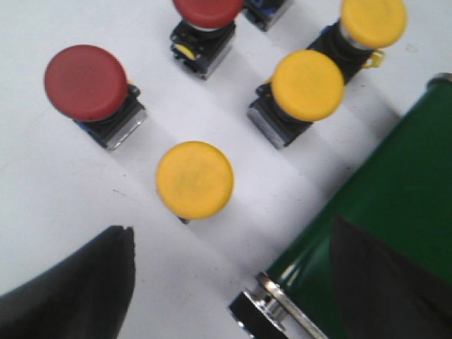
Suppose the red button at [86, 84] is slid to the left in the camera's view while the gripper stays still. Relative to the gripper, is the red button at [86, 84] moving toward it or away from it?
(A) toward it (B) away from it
B
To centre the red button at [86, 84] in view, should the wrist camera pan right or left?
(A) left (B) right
A
